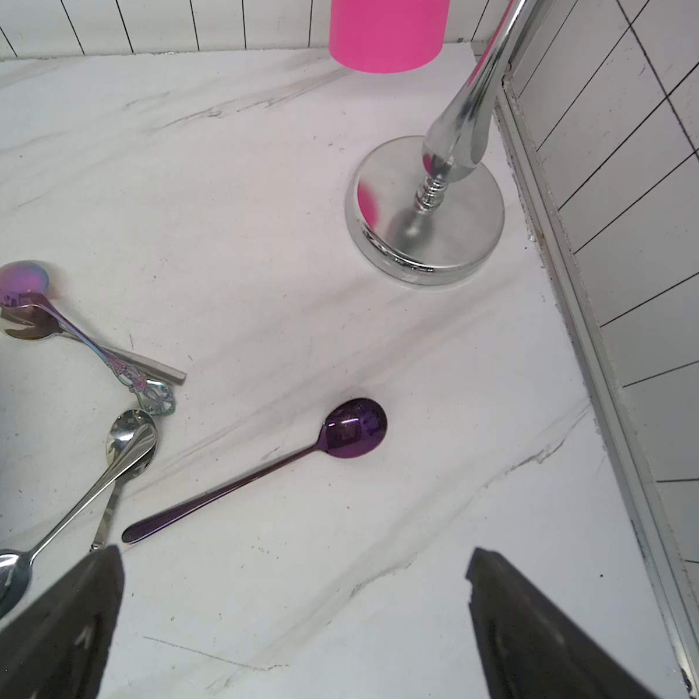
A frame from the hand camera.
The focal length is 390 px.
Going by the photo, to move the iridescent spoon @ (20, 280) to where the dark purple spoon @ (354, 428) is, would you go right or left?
right
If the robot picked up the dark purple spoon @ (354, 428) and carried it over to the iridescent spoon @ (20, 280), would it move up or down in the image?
up
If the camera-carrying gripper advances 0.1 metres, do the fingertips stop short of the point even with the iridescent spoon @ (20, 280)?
Yes.
